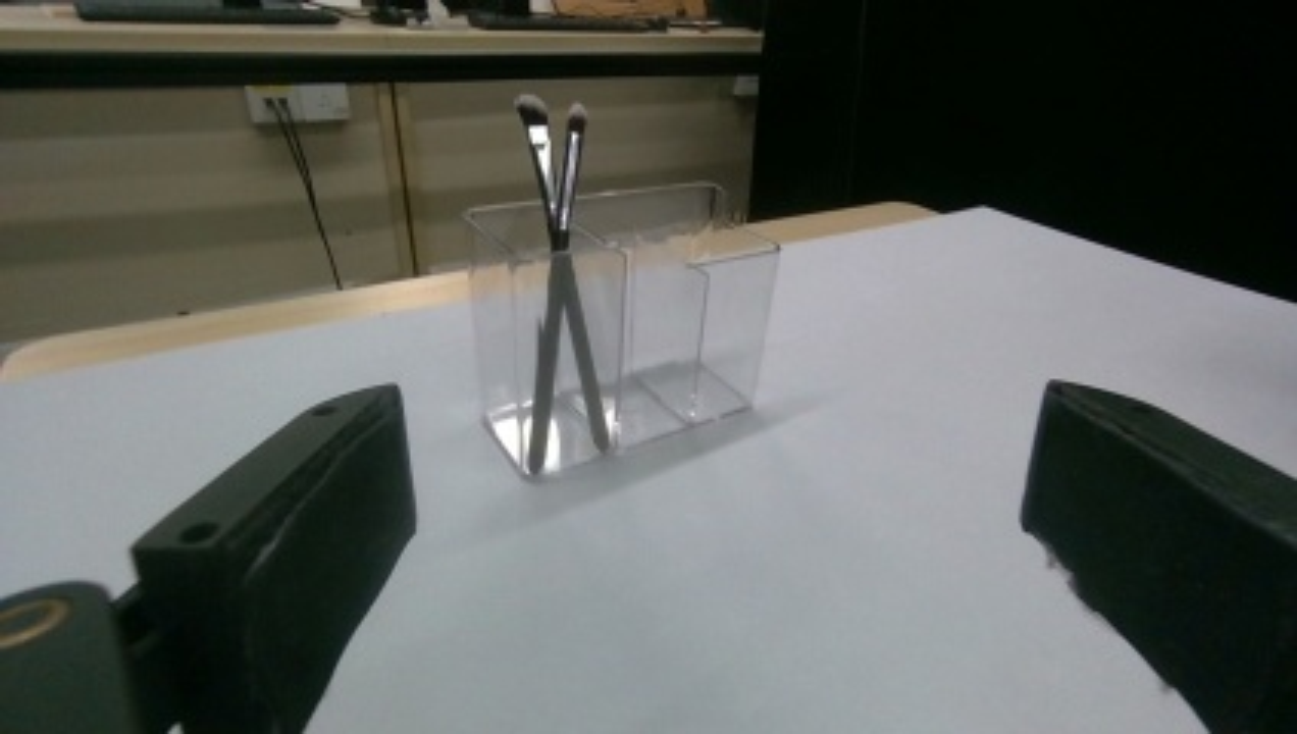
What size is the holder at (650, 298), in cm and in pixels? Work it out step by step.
Real size ≈ 13.1 cm
Edges: (475, 345), (767, 312)
Apparent size = √((767 − 475)² + (345 − 312)²) = 294 px
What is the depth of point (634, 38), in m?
1.527
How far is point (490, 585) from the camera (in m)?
0.232
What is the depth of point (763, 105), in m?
1.410
